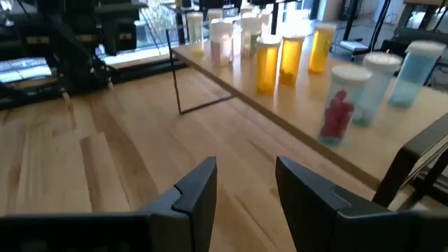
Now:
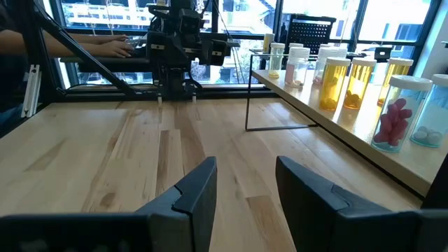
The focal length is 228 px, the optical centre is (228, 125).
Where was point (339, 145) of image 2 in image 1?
hidden
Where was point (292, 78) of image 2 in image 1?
[220, 57]
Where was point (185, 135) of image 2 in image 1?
[112, 138]
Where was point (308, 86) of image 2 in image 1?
[237, 60]
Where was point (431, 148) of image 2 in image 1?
[365, 126]
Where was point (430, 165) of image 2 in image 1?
[372, 152]
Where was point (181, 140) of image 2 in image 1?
[109, 146]
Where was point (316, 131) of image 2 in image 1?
hidden
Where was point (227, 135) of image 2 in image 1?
[161, 125]
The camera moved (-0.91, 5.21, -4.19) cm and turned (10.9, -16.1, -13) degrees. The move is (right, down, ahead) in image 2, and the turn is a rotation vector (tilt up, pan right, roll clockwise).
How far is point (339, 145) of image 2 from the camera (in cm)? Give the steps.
Match in image 1: hidden, so can't triangulate
Depth by eye ≈ 51.6 cm
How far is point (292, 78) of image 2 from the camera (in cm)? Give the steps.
Match in image 1: (220, 57)
Lens distortion: small
Corrected for the turn = (220, 57) rotated by (-10.9, 16.1, 13) degrees = (295, 108)
Disparity in y = 108 − 78 = 30 px
Pixels from centre = 108 − 125 = -17 px
Depth = (focal length × move down − pixels from centre × move ahead) ÷ disparity = (228 × 5.21 − (-17) × (-4.19)) ÷ 30 = (1187.88 − 71.23) ÷ 30 = 1116.65 ÷ 30 = 37.2 cm
